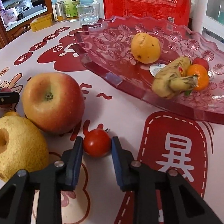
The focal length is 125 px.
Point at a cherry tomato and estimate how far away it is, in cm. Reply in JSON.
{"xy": [97, 145], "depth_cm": 10.9}
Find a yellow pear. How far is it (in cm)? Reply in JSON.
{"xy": [14, 147], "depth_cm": 7.7}
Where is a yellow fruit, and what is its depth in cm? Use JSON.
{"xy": [145, 47], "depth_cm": 16.7}
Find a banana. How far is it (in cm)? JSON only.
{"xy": [172, 81], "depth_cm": 9.2}
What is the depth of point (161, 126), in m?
0.135
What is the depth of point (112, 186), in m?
0.103
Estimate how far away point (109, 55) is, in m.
0.181
